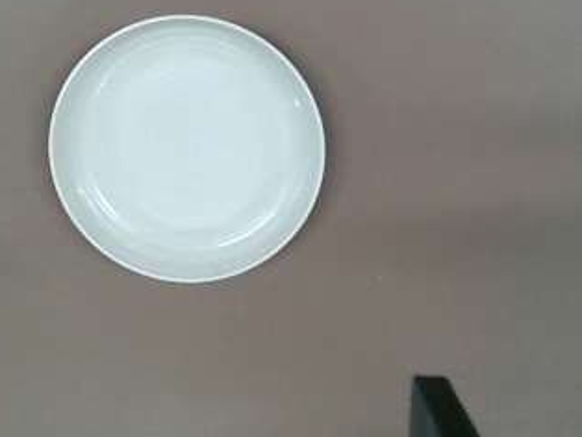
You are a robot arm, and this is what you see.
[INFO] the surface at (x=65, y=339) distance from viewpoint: 58.3 cm
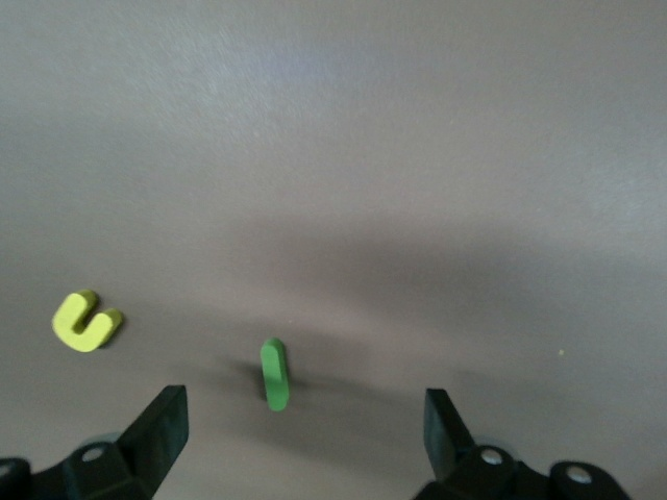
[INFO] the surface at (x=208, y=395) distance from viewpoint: 19.1 cm
